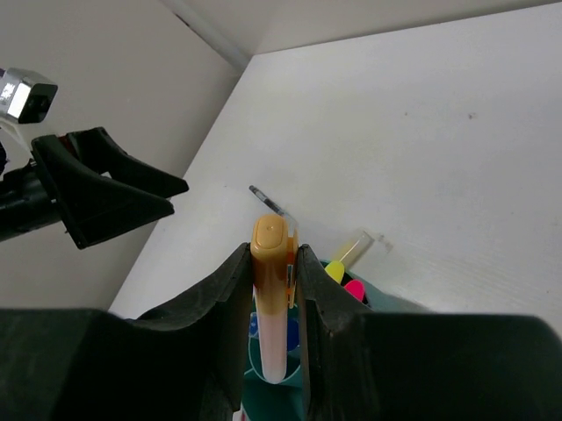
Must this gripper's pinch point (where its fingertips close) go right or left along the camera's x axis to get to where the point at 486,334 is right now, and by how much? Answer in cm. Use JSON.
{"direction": "right", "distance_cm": 2.5}

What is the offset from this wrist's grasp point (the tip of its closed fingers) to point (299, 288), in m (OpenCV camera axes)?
(0.009, 0.003, -0.054)

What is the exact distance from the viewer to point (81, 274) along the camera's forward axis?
74.4cm

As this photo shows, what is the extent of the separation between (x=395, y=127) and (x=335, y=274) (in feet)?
0.833

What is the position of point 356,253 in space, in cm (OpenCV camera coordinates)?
(7.8, 5.1, 39.2)

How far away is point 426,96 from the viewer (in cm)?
42.8

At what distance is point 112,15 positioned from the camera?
2.225 ft

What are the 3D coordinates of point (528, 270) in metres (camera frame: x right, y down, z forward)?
(0.196, 0.051, 0.279)

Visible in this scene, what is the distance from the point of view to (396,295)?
0.343 metres

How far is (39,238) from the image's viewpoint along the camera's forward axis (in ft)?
2.243

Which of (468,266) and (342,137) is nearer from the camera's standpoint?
(468,266)

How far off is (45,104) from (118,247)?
0.518 metres

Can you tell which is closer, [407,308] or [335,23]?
[407,308]

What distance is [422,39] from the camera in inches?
18.65

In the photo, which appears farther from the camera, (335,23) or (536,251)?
(335,23)

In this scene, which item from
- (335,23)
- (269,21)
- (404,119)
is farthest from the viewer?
(269,21)

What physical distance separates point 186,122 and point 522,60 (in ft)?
2.180

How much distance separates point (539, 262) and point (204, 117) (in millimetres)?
739

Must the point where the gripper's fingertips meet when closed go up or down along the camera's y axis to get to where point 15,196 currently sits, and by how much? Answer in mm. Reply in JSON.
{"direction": "up", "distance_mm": 29}

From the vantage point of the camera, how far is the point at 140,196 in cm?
31.2

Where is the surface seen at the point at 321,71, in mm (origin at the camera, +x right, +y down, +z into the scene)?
(58, -239, 602)

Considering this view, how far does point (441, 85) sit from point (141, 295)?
631mm

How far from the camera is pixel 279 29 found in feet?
2.197

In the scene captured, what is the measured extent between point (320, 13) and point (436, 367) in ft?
2.095

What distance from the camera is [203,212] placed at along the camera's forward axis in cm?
65.7

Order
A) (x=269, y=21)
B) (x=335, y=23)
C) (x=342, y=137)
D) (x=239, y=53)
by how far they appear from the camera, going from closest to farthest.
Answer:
1. (x=342, y=137)
2. (x=335, y=23)
3. (x=269, y=21)
4. (x=239, y=53)

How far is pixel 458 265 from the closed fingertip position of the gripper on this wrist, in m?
0.236
